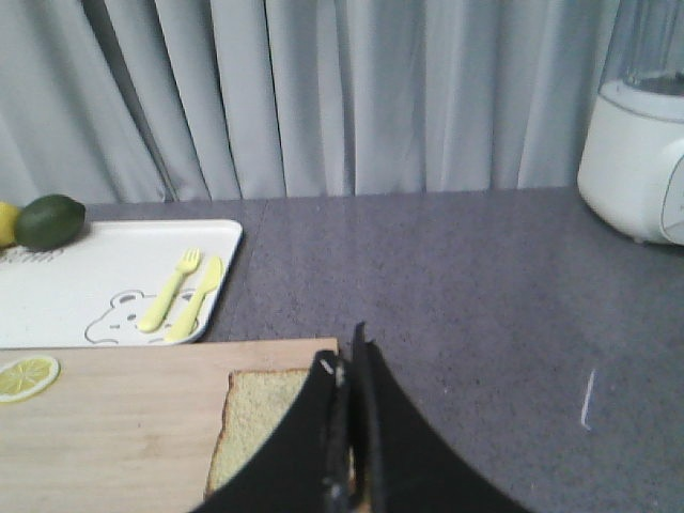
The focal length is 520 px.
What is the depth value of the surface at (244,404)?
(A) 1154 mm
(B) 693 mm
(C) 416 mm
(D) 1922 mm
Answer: (C) 416 mm
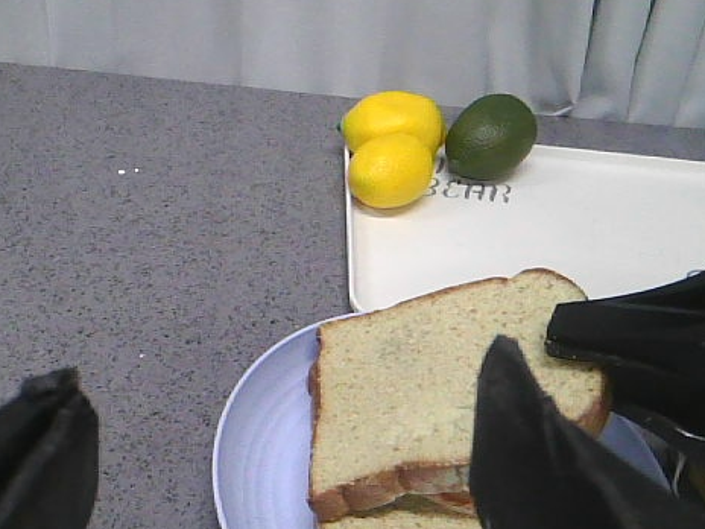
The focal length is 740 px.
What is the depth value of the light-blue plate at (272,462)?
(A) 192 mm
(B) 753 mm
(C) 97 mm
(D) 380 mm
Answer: (D) 380 mm
